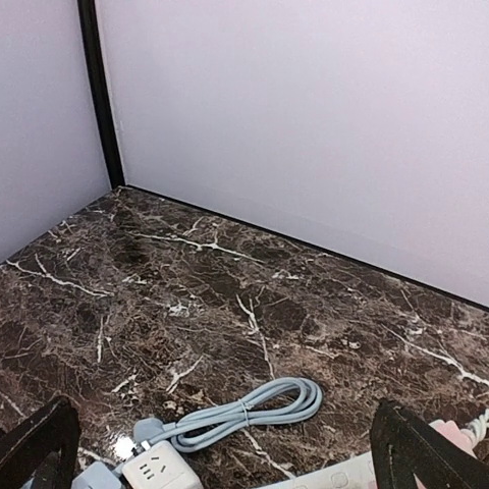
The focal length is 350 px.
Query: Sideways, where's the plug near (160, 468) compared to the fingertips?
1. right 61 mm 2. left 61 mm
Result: 2
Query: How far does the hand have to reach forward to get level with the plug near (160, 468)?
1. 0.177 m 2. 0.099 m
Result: 2
